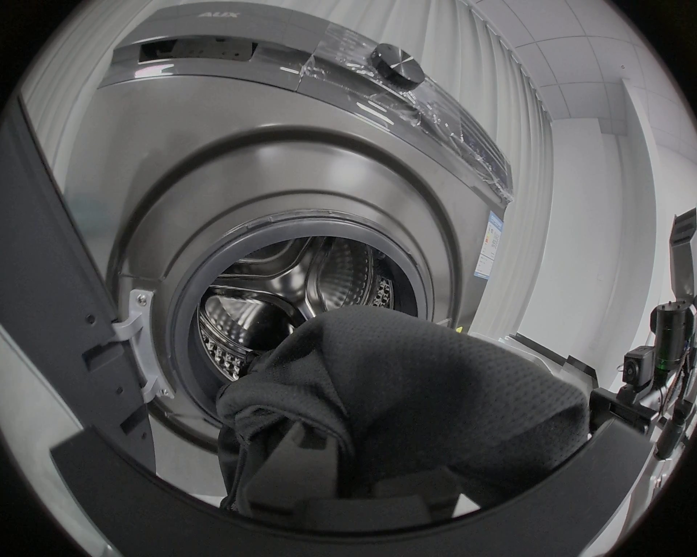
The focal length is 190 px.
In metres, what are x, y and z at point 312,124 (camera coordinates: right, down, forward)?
(-0.030, -0.126, 0.127)

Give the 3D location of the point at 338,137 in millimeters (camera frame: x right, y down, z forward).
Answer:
(-9, -122, 141)

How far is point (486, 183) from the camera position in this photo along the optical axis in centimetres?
22.6

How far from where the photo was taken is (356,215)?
0.175 metres

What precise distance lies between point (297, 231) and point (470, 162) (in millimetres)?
240

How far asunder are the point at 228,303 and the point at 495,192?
60.1cm

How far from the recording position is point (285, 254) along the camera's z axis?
1.413 feet

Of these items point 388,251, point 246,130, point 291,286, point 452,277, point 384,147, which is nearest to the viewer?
point 246,130

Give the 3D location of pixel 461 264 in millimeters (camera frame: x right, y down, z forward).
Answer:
(170, -20, 255)

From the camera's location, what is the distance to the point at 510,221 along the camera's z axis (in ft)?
3.339

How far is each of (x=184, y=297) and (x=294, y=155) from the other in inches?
6.04

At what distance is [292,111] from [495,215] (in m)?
0.331

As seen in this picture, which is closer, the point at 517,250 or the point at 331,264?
the point at 331,264

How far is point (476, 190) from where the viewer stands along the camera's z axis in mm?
222

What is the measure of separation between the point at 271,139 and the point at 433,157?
0.555 feet

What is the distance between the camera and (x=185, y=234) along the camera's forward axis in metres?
0.121

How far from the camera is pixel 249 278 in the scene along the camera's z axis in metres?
0.418

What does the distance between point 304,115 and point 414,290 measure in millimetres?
219

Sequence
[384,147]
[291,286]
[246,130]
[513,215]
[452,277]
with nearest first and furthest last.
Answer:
[246,130]
[384,147]
[452,277]
[291,286]
[513,215]

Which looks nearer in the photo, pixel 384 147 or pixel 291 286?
pixel 384 147

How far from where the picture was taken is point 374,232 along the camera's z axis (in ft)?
0.603

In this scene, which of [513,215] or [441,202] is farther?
[513,215]

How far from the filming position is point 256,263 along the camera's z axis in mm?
411
